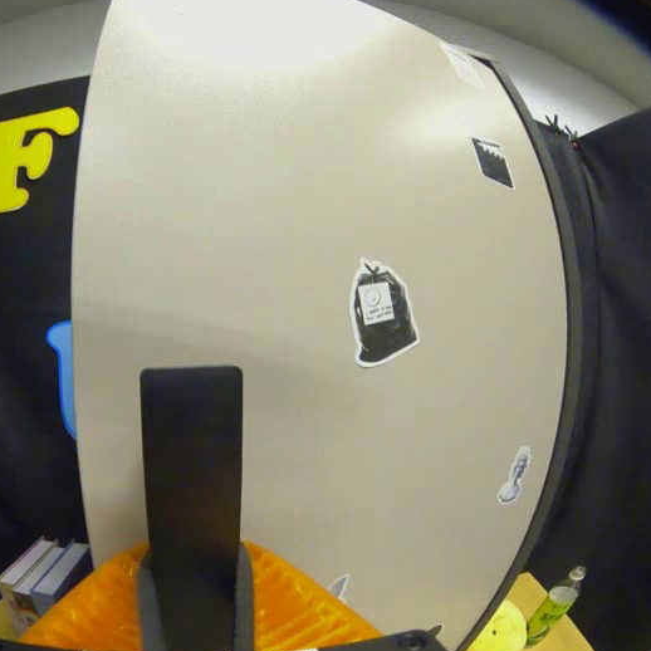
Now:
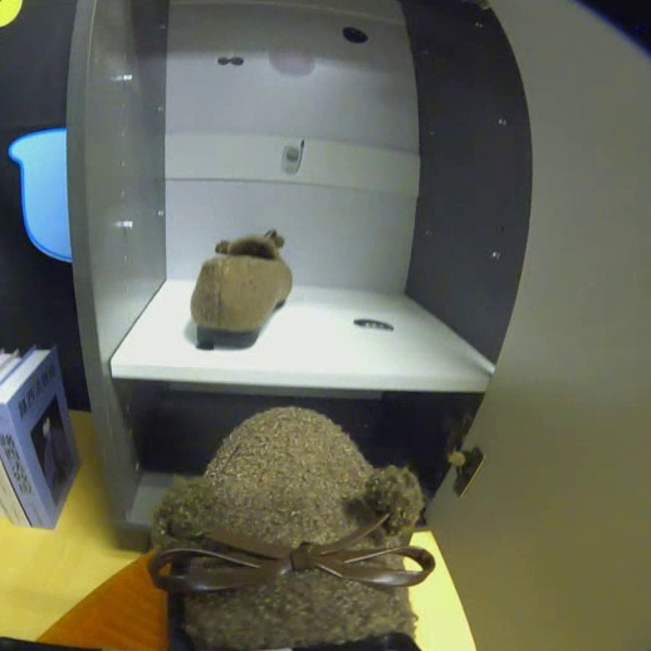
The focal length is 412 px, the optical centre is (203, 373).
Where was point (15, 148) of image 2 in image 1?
[52, 335]
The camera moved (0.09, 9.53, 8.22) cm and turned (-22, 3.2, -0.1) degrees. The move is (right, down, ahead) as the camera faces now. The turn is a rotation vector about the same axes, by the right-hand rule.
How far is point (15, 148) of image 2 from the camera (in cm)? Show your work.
In image 1: (52, 335)
Lens distortion: too large to triangulate
Depth by eye ~ 54.3 cm
